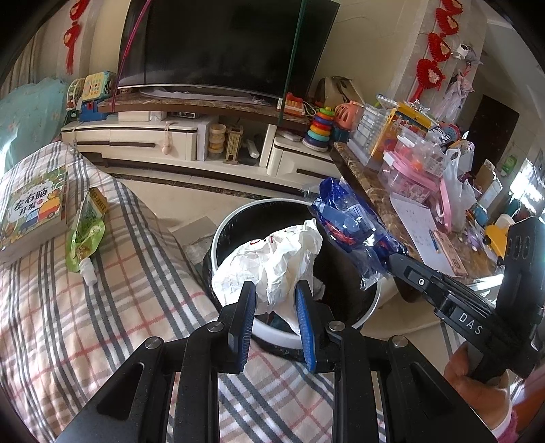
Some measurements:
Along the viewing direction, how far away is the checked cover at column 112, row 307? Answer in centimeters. 16.5
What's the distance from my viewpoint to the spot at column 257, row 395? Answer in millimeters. 149
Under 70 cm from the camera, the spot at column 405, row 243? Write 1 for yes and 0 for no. 1
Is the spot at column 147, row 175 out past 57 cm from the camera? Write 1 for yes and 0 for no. 1
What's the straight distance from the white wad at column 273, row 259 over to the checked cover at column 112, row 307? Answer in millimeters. 184
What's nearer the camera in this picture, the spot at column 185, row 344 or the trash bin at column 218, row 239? spot at column 185, row 344
